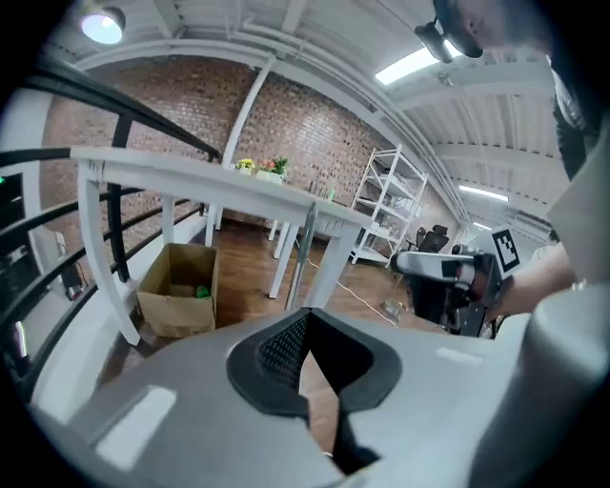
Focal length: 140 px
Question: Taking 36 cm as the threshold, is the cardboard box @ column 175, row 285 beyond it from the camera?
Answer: yes

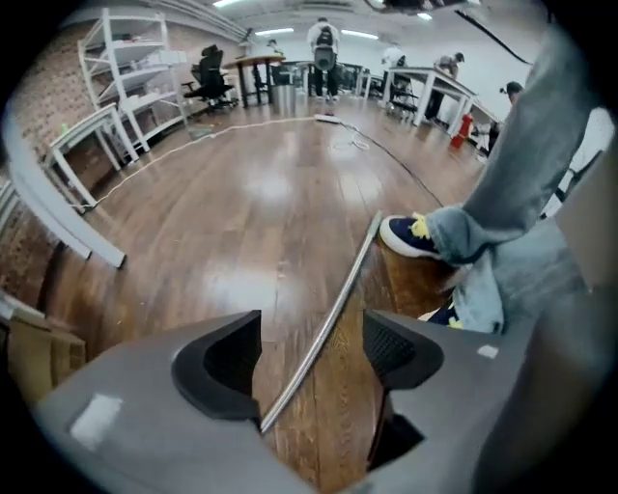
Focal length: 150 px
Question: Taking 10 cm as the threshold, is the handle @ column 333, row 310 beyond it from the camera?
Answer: yes

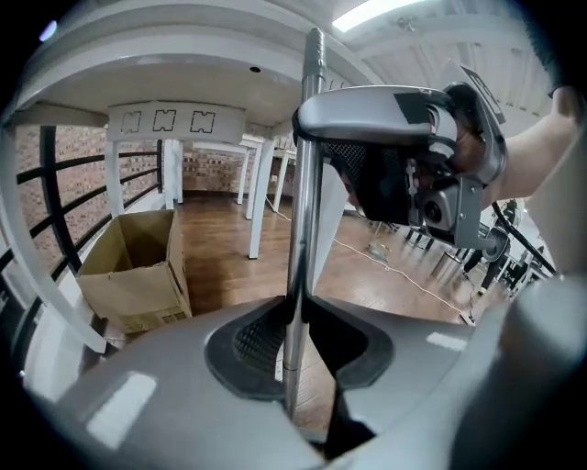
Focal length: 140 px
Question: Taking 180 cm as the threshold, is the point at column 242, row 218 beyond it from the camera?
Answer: no

